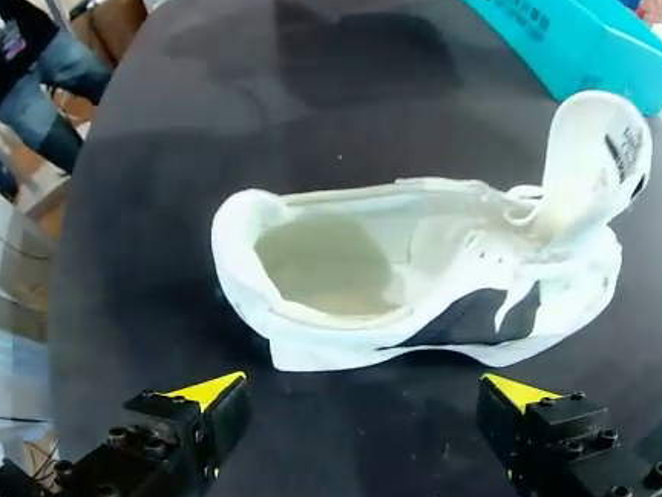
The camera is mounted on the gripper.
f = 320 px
> Estimate the distance that separates the point at <532, 477> and the point at <160, 146>. I need it in mm.
~392 millimetres
> The point at <152, 160> and the point at <442, 209>: distance in mm?
~301 millimetres
> Camera-to-point at <152, 160> range in mm?
~303 millimetres
> How far is the point at <534, 134> from the point at <622, 347> in mm?
~248 millimetres
> distance camera the point at <532, 477>
I need it in mm.
~56 millimetres
> am i right that the point at <442, 209> is further from camera than the point at <160, 146>
(Y/N)
N
> What depth does the camera see the point at <170, 422> at in mm?
~64 millimetres
